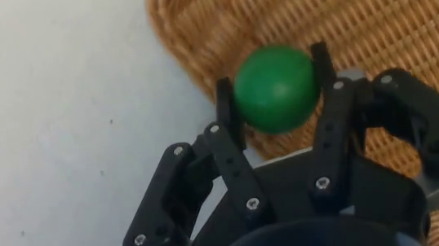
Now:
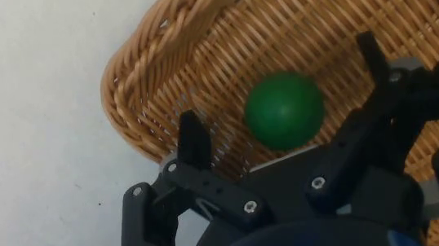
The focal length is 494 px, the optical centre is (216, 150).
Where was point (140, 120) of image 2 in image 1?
[175, 24]
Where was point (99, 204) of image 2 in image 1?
[112, 121]
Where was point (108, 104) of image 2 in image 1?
[151, 2]
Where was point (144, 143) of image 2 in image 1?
[176, 48]
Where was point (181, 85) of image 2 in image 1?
[212, 4]
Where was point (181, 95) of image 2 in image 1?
[211, 12]
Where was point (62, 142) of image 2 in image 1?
[87, 53]
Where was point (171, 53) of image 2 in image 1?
out of view
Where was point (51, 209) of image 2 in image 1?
[64, 122]
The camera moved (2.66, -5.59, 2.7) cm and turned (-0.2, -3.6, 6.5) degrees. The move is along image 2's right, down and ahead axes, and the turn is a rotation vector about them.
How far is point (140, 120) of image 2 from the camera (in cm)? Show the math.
Same point in image 1: (175, 24)
Lens distortion: small
With the camera's turn undone = (175, 24) rotated by (0.2, 3.6, -6.5) degrees = (192, 26)
Parallax in y = 26 - 120 = -94 px
Pixels from centre = 26 - 150 = -124 px
Depth = (focal length * move down - pixels from centre * move ahead) / parallax = (494 * (-5.59) - (-124) * 2.7) / (-94) = (-2761.46 - (-334.8)) / (-94) = -2426.66 / (-94) = 25.8 cm
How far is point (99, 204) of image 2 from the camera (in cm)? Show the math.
Same point in image 1: (112, 121)
Lens distortion: small
With the camera's turn undone = (112, 121) rotated by (0.2, 3.6, -6.5) degrees = (141, 130)
Parallax in y = 130 - 204 = -74 px
Pixels from centre = 130 - 150 = -20 px
Depth = (focal length * move down - pixels from centre * move ahead) / parallax = (494 * (-5.59) - (-20) * 2.7) / (-74) = (-2761.46 - (-54)) / (-74) = -2707.46 / (-74) = 36.6 cm
